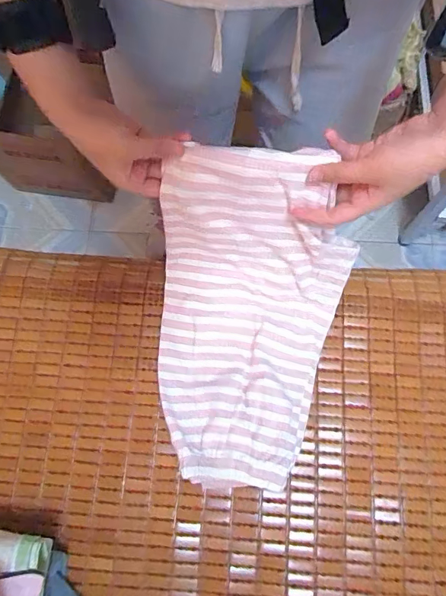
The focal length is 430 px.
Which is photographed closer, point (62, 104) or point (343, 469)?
point (62, 104)

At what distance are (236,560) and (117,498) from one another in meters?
0.152

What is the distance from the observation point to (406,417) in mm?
521

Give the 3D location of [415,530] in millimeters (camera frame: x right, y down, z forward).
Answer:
(219, 263, 485)

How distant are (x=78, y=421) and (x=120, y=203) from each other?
30.63 inches

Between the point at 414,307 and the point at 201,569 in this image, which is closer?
the point at 201,569

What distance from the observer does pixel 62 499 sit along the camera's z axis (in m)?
0.499

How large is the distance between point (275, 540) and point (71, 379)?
1.007ft

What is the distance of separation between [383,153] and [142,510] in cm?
45.6

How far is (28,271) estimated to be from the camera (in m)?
0.575

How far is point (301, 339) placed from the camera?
531 millimetres

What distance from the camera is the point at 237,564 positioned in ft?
1.576

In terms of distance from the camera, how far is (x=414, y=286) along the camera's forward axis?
56.2 cm

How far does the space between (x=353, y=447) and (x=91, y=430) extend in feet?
1.035

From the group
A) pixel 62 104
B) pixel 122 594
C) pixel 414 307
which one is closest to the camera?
pixel 62 104

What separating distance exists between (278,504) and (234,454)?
0.290 ft

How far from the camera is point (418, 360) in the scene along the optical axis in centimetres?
54.1

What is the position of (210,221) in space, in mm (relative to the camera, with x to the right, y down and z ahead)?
(-13, -81, 453)

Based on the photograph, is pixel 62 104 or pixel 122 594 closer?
pixel 62 104

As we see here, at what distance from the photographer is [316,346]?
1.743 ft

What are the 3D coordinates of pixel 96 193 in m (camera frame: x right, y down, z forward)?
(-0.333, -0.273, 1.123)

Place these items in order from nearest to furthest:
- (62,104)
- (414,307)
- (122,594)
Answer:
1. (62,104)
2. (122,594)
3. (414,307)

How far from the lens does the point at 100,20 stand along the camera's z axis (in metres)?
0.379
